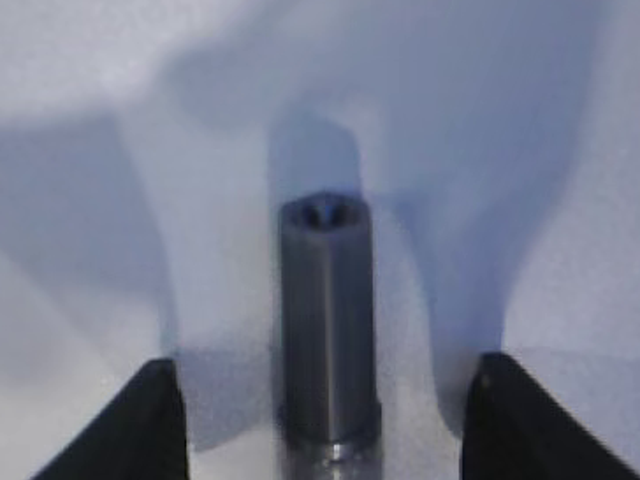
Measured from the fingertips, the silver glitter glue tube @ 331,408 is 1.1cm away.
